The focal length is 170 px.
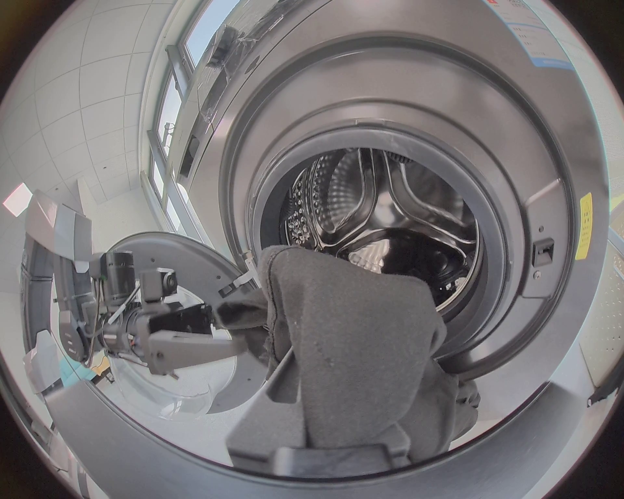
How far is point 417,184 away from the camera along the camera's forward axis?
0.329 metres

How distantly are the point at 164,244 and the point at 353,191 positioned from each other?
432mm

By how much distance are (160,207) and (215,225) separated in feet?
12.505

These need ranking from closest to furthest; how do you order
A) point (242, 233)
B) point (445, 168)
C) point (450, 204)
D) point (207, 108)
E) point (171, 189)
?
1. point (445, 168)
2. point (207, 108)
3. point (242, 233)
4. point (450, 204)
5. point (171, 189)

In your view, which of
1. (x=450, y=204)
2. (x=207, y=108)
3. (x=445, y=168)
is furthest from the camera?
(x=450, y=204)

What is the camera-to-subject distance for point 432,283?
364 mm

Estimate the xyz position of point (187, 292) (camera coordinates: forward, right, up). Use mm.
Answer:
(246, -216, -75)

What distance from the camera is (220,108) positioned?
0.151m

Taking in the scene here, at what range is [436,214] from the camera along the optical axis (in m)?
0.333

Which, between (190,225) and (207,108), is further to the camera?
(190,225)

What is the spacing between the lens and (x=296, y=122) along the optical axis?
13.5 cm

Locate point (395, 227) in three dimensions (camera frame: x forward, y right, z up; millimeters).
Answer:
(396, 207, 53)

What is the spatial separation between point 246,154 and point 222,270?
0.617 feet

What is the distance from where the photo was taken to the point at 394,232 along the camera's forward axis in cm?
40.8

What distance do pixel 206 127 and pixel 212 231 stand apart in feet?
0.649

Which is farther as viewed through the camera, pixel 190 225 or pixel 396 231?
pixel 190 225

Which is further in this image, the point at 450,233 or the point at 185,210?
the point at 185,210

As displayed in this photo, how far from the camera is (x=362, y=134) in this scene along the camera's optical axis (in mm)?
107

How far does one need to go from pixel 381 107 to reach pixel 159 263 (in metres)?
0.364

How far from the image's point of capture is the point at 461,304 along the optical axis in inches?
6.65

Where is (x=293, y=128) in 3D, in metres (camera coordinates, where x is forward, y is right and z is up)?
(0.139, -0.018, 0.115)

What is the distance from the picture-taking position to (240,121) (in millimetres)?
154
